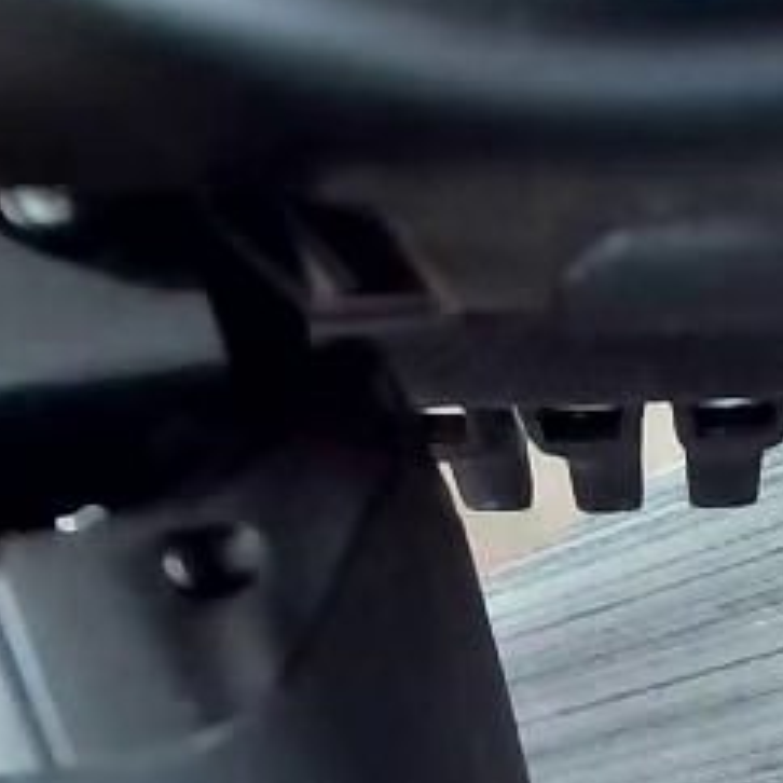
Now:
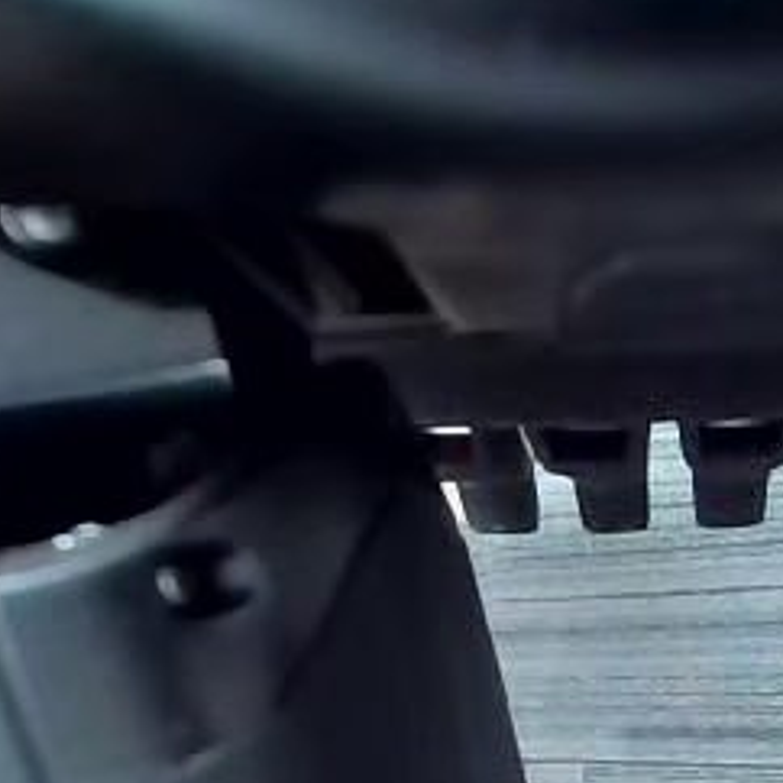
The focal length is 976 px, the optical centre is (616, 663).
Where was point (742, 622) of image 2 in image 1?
[702, 709]
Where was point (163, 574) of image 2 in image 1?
on the gripper
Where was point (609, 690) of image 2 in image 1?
out of view
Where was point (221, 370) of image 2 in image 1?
on the gripper
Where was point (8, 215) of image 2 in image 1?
on the gripper
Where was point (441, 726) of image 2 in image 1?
on the gripper
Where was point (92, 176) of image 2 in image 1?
on the gripper
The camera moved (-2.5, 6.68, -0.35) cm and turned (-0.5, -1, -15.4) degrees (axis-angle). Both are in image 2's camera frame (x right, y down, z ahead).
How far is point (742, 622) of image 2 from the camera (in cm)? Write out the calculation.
Same point in image 1: (702, 709)
Lens distortion: small
With the camera's turn undone = (702, 709) rotated by (0.5, 1, 15.4) degrees = (705, 724)
Shift in y = 724 - 622 = 102 px
Pixels from centre = 724 - 663 = 61 px
Depth = (focal length * move down - pixels from centre * move ahead) / shift = (976 * 6.68 - 61 * (-0.35)) / 102 = (6519.68 - (-21.35)) / 102 = 6541.03 / 102 = 64.1 cm
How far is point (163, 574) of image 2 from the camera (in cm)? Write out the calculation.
Same point in image 1: it moves with the camera, so can't triangulate
Estimated depth ≈ 5.0 cm
